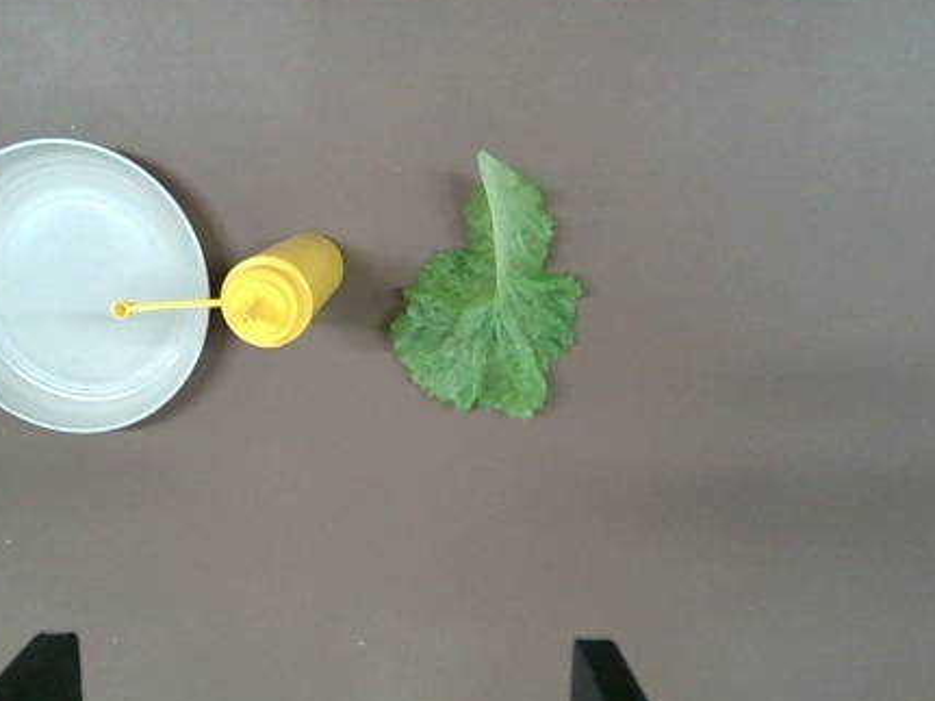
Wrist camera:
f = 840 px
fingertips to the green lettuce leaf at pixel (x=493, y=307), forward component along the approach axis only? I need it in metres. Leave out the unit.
0.381
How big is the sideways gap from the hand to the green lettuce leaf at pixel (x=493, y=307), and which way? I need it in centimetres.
right by 8.1
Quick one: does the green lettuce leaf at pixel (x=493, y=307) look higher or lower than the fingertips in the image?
higher
